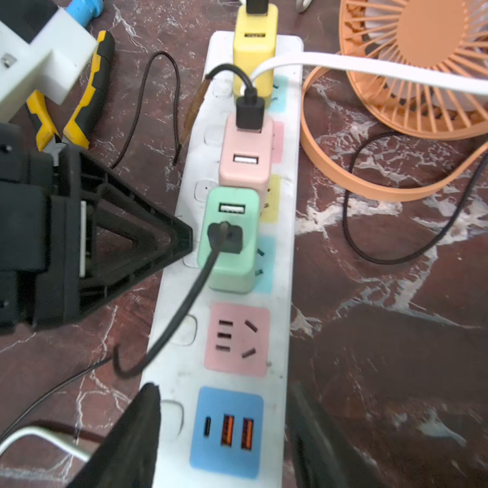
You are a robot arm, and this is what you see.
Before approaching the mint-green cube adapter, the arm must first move zero centimetres to the right and four centimetres up.
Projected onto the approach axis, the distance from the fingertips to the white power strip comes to four centimetres.
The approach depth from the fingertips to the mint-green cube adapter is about six centimetres.
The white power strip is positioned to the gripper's left.
